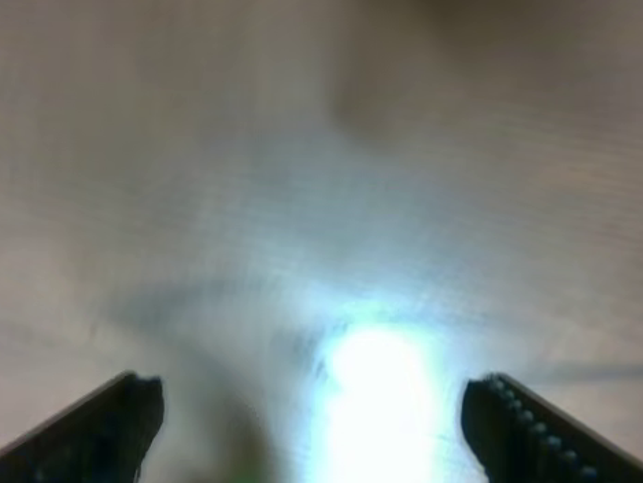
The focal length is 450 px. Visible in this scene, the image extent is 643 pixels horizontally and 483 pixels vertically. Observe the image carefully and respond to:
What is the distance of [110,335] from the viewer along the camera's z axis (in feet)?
0.849

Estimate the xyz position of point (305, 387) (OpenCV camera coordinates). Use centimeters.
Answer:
(-0.9, 8.2, 25.1)

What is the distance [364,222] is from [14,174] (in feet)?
0.629

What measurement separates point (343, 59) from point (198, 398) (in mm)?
203

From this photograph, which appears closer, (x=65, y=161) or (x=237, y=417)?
(x=65, y=161)

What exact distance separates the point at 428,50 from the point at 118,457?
189mm

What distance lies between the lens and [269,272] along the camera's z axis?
23.4 centimetres

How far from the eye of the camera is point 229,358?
0.252m

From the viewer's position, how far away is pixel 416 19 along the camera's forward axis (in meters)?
0.194

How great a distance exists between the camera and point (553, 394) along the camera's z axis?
232mm

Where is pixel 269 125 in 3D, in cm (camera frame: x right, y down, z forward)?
(-2.5, -5.6, 21.4)

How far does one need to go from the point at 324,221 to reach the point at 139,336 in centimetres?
13.0

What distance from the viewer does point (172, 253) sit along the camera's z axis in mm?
239

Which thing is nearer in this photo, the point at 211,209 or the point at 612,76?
the point at 612,76

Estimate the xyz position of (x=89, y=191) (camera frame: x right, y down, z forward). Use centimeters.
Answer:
(-12.4, -2.7, 23.6)

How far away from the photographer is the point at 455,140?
0.205m

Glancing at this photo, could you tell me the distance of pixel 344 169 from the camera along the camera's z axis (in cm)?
21.5

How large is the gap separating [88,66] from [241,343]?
16.3 centimetres

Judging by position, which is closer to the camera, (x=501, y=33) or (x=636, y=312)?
(x=501, y=33)

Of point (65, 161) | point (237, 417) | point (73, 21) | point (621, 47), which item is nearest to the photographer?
point (621, 47)

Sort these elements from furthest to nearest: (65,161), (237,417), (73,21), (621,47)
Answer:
(237,417)
(65,161)
(73,21)
(621,47)

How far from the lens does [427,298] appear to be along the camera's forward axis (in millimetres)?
227

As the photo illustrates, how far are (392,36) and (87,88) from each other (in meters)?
0.152
